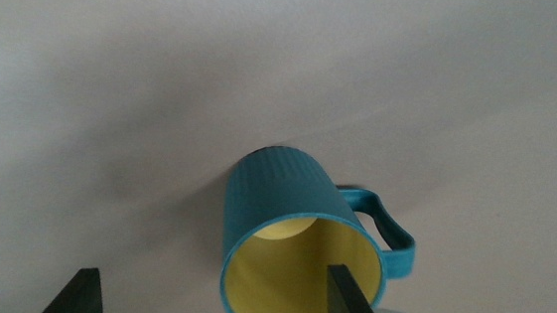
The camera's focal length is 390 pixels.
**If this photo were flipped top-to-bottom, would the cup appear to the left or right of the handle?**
Left.

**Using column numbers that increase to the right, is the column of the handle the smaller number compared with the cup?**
No.

